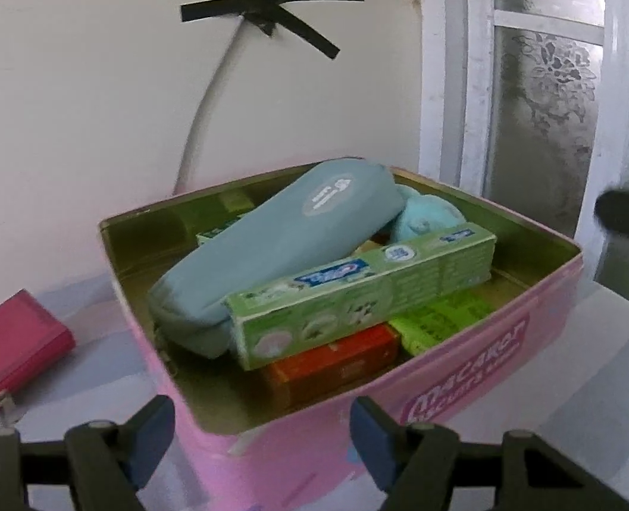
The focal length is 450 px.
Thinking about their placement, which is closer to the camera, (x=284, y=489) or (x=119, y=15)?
(x=284, y=489)

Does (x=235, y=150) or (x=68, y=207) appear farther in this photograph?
(x=235, y=150)

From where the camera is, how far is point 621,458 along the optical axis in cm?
20.8

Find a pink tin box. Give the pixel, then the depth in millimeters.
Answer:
(467,359), 225 millimeters

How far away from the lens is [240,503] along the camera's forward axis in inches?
6.97

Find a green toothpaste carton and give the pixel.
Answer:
[360,300]

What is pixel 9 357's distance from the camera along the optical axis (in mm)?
256

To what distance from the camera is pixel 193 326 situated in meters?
0.272

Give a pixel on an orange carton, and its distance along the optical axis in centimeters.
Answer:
[330,369], 26.3 centimeters

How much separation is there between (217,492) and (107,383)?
14.5cm

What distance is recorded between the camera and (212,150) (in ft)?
1.521

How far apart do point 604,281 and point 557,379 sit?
10.75 inches

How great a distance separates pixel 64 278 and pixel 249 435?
1.161ft

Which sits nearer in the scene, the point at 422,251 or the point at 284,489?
the point at 284,489

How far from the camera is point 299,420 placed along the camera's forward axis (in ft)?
0.556

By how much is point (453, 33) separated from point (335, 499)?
0.572m

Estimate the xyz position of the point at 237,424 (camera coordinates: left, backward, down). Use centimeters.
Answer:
(4.5, -24.8, 10.1)

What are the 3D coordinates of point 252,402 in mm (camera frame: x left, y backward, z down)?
(38, -264, 92)

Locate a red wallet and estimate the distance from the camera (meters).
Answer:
[4, 350], 0.258 meters

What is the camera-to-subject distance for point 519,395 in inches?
10.34

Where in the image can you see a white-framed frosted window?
[545,67]

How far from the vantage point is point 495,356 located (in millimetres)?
246

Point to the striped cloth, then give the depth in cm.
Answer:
(628, 406), 24.3 cm
